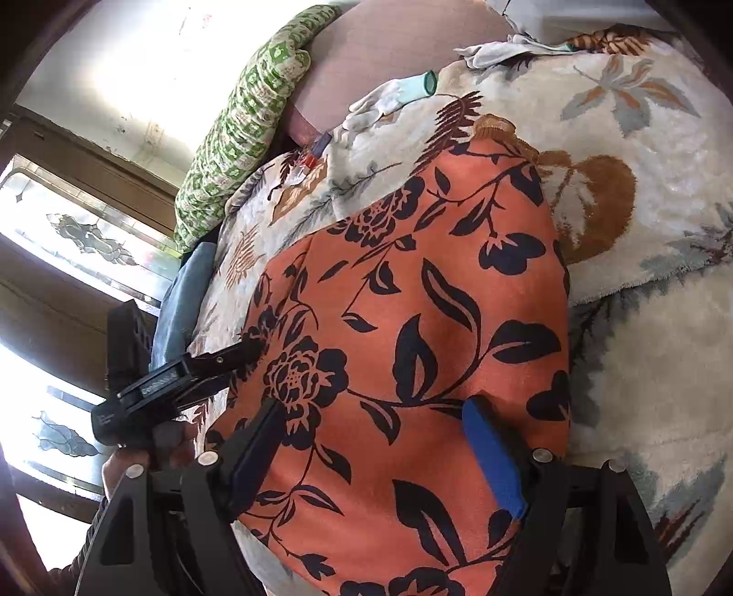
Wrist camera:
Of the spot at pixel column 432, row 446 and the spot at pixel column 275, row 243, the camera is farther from the spot at pixel column 275, row 243.
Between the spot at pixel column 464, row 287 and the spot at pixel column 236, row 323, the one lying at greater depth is the spot at pixel column 236, row 323.
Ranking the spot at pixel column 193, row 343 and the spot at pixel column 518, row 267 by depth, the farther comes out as the spot at pixel column 193, row 343.
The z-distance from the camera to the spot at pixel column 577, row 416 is 9.8 centimeters.
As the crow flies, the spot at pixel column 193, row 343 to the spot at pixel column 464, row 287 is 57.8 centimeters.
